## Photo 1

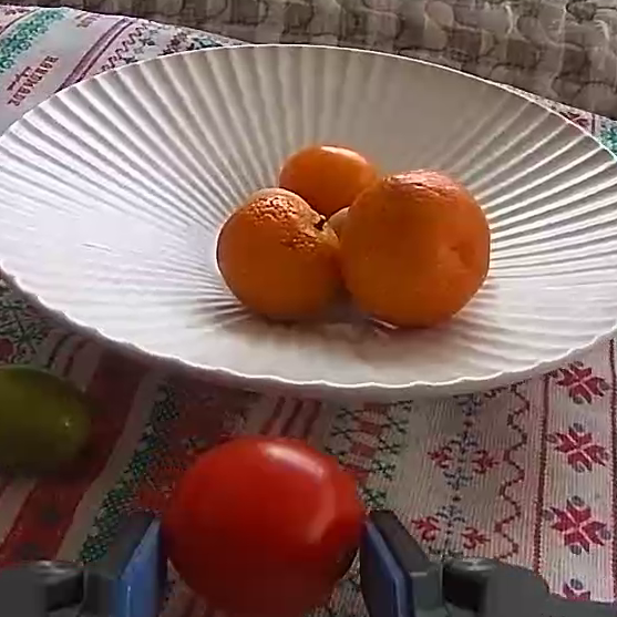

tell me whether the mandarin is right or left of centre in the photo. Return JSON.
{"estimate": "right"}
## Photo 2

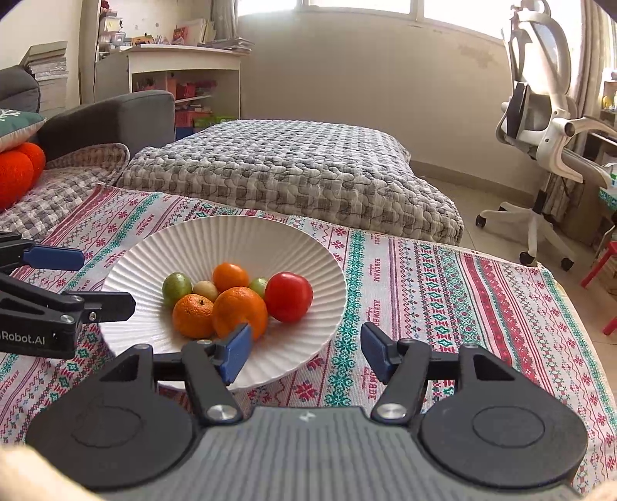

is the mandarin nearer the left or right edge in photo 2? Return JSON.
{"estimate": "left"}
